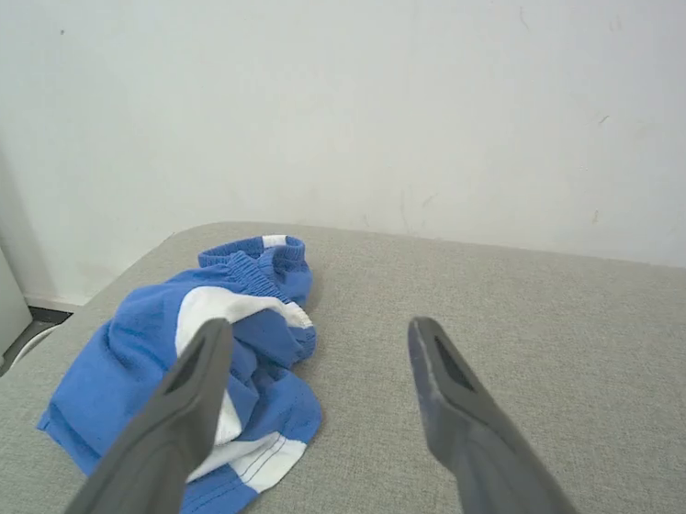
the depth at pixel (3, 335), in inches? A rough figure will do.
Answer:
35 inches
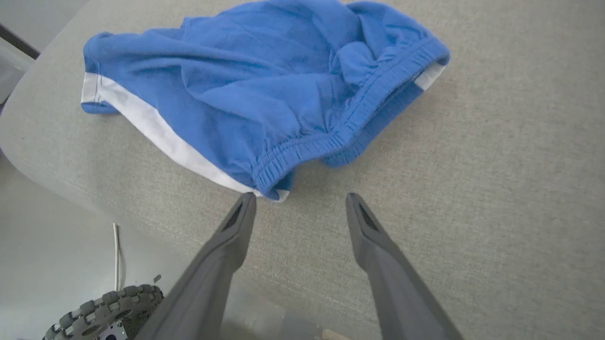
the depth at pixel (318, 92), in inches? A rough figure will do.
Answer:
6 inches
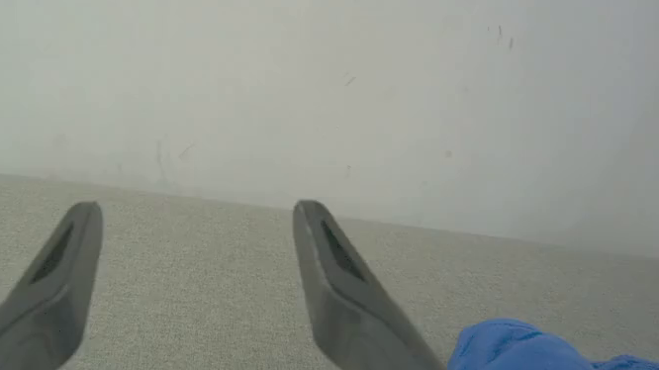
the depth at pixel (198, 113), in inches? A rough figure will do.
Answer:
25 inches
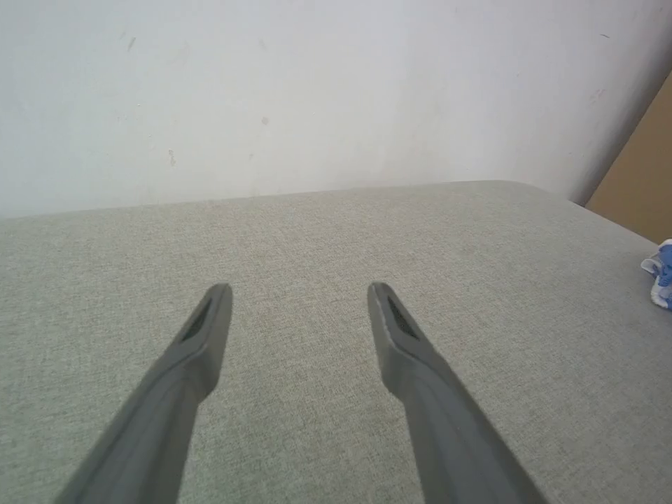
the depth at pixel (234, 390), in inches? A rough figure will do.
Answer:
6 inches
